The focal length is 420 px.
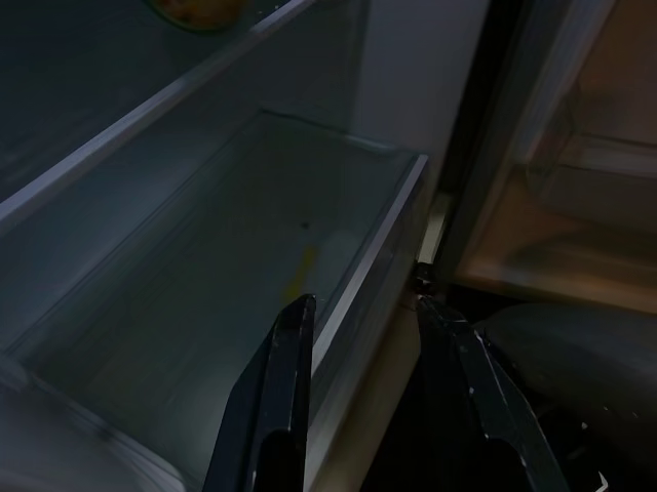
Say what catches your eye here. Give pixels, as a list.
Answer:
- bottom drawer (205,308)

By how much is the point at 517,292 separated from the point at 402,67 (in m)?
0.396

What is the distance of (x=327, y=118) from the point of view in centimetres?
53.5

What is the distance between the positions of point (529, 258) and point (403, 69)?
346 millimetres

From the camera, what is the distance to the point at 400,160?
55.6cm

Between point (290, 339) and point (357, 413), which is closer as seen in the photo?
point (290, 339)

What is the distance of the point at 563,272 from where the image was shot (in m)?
0.626

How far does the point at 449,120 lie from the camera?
0.506 metres

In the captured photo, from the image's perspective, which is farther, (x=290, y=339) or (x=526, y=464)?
(x=290, y=339)

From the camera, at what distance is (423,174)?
1.805 feet

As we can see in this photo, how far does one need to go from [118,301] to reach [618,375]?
0.456 metres

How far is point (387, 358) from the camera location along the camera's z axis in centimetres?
68.2

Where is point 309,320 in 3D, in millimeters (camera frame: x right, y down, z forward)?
(-5, 17, 94)

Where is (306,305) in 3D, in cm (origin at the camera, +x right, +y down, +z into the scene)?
(-0.6, 1.4, 9.7)

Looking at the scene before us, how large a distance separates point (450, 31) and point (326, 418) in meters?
0.490

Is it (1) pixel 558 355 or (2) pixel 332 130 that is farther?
(2) pixel 332 130

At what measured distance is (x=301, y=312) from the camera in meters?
0.094

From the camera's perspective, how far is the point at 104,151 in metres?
0.219
